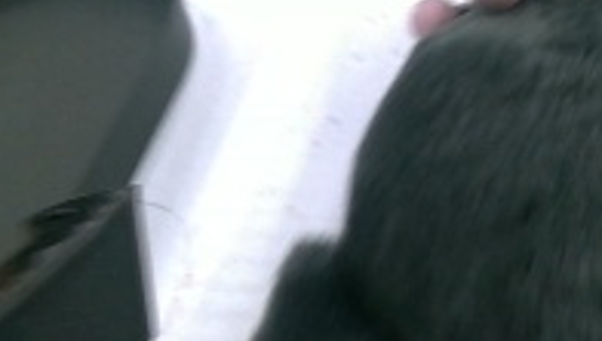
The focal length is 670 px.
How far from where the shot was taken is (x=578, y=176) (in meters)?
0.078

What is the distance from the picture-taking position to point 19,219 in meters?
0.286

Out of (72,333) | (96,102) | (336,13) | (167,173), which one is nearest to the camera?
(72,333)

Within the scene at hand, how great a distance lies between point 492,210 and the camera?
0.081 m

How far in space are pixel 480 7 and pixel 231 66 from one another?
23.9cm

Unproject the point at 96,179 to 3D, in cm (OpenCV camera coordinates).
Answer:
(-7.6, 0.4, 26.5)

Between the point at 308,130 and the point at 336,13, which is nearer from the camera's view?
the point at 308,130

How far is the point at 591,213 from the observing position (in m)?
0.078

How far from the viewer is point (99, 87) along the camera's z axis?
330 mm

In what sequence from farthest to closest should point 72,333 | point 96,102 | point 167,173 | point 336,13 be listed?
point 336,13
point 96,102
point 167,173
point 72,333

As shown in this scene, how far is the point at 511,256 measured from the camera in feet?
0.270

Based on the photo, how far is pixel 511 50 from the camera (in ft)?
0.292

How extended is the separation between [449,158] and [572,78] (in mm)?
19

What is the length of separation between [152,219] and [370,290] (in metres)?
0.197

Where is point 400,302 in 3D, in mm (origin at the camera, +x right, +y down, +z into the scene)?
(14, 18, 89)

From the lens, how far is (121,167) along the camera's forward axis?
0.922ft

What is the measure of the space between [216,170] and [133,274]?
196 millimetres

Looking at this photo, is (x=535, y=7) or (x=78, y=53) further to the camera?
(x=78, y=53)

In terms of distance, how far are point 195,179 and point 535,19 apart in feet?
0.695

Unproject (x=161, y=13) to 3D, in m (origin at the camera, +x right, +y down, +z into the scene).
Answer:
(-0.069, -0.079, 0.352)

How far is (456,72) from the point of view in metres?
0.090

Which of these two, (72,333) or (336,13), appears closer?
(72,333)
